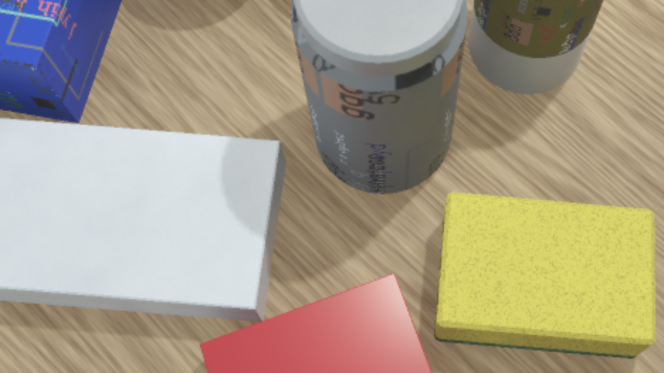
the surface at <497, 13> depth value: 42 cm.
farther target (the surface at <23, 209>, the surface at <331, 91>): The surface at <23, 209>.
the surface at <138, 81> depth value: 49 cm.
